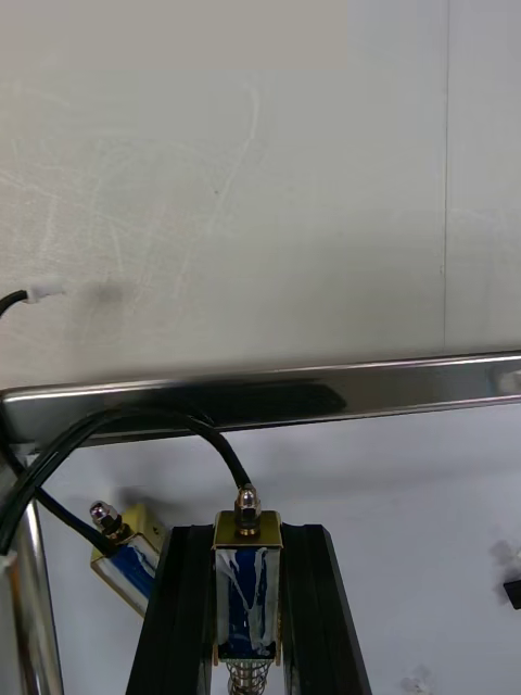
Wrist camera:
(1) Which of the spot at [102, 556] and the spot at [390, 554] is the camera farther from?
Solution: The spot at [390, 554] is the more distant one.
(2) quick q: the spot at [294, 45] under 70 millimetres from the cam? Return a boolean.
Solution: false
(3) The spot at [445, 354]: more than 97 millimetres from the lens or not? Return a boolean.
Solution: true
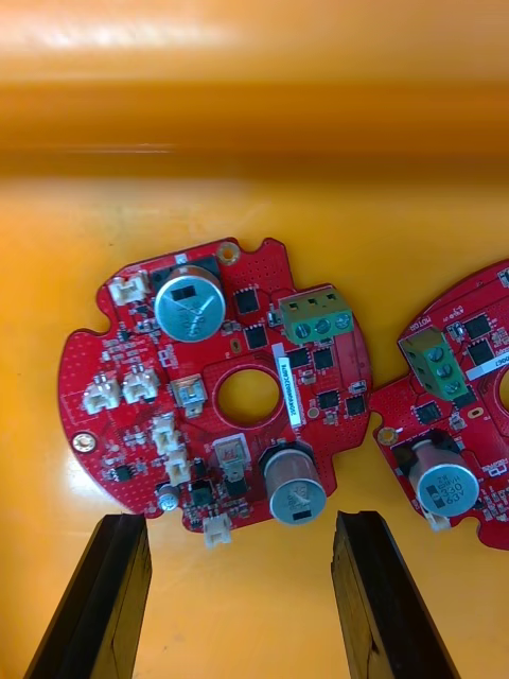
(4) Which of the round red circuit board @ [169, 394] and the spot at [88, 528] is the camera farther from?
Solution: The spot at [88, 528] is the more distant one.
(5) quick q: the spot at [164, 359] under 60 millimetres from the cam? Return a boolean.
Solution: false
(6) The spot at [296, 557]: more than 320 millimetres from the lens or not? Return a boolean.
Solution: false
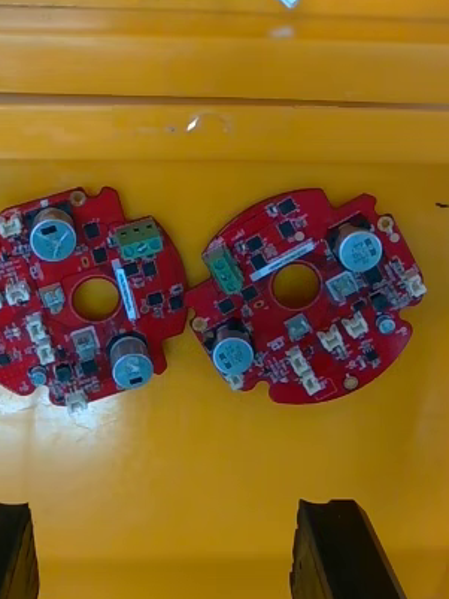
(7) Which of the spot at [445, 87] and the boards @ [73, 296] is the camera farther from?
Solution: The boards @ [73, 296] is the more distant one.
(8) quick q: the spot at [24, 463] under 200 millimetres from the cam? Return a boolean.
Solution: false
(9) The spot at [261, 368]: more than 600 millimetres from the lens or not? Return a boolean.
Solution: false
